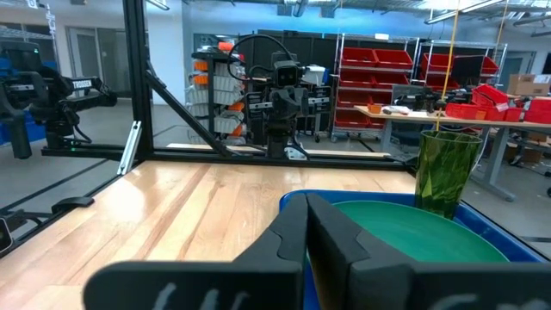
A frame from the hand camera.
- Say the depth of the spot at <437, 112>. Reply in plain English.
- The camera is 245 centimetres from the spot at <437, 112>.
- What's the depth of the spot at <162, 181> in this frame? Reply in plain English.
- 60 centimetres, roughly.
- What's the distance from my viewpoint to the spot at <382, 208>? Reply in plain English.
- 46 centimetres or so.
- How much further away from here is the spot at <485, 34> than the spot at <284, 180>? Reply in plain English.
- The spot at <485, 34> is farther by 387 centimetres.
